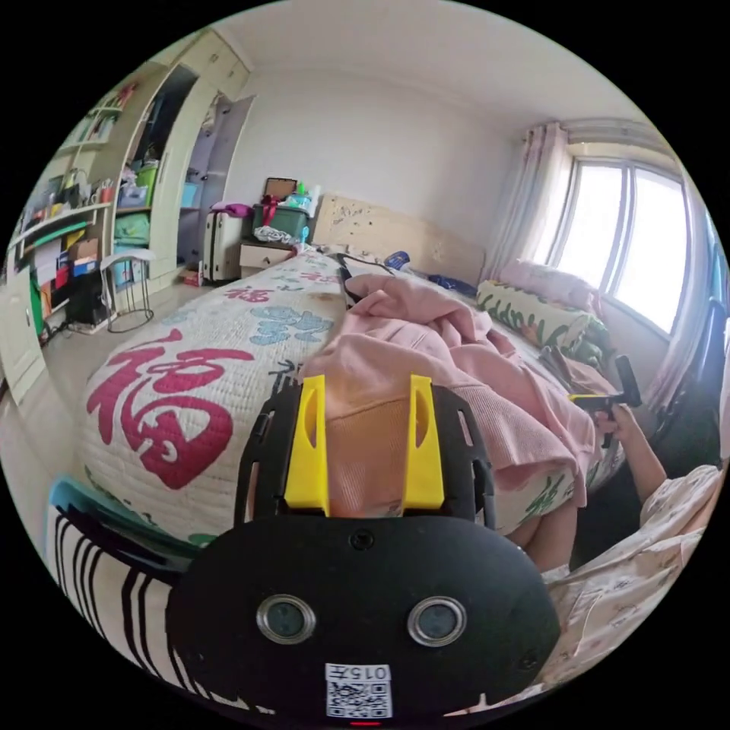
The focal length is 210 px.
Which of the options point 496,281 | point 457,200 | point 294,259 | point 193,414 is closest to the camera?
point 193,414

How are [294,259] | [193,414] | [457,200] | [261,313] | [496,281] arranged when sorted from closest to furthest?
[193,414], [261,313], [294,259], [496,281], [457,200]

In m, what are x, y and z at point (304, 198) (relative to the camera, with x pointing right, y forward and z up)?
(-0.663, 1.703, 1.782)

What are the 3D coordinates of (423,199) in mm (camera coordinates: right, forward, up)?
(658, 2014, 2058)

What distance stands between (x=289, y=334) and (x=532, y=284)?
1699 millimetres

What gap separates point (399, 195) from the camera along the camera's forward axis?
77.73 inches

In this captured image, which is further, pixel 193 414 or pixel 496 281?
pixel 496 281

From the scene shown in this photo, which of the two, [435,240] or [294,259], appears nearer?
[294,259]

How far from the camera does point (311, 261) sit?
132.4 centimetres

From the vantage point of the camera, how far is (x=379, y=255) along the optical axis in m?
2.286

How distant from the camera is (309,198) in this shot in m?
1.758

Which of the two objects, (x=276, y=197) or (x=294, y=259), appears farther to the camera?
(x=276, y=197)

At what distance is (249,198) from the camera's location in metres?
1.670

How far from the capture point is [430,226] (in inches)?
86.64

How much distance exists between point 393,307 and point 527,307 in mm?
1259

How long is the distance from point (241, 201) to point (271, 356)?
2.651 meters

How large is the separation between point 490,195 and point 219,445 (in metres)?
3.437

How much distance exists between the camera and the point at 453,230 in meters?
2.239

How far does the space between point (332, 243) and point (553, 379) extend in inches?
93.66

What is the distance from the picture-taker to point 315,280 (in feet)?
2.713

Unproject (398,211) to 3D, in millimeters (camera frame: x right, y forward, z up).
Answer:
(341, 2077, 1885)

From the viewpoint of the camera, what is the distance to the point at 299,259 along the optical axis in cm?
128.7

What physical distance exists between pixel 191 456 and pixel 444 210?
3.045m
